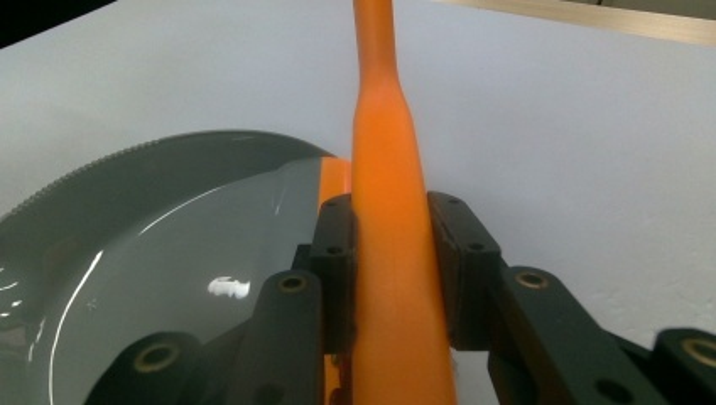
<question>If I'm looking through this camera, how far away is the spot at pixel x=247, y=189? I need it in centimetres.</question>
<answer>The camera is separated from the spot at pixel x=247, y=189 by 20.6 centimetres.</answer>
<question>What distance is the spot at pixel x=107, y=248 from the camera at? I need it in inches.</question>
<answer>Along the camera's viewing axis, the spot at pixel x=107, y=248 is 7.2 inches out.</answer>
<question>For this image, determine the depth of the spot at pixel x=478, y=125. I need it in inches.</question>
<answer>The spot at pixel x=478, y=125 is at a depth of 9.0 inches.</answer>
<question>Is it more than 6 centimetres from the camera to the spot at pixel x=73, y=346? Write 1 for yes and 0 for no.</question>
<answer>1</answer>
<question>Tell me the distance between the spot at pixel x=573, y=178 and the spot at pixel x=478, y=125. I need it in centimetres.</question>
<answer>In the real scene, the spot at pixel x=573, y=178 and the spot at pixel x=478, y=125 are separated by 6.3 centimetres, point to point.</answer>
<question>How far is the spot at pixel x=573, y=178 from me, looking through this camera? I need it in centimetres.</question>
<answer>The range from the camera to the spot at pixel x=573, y=178 is 19.4 centimetres.</answer>
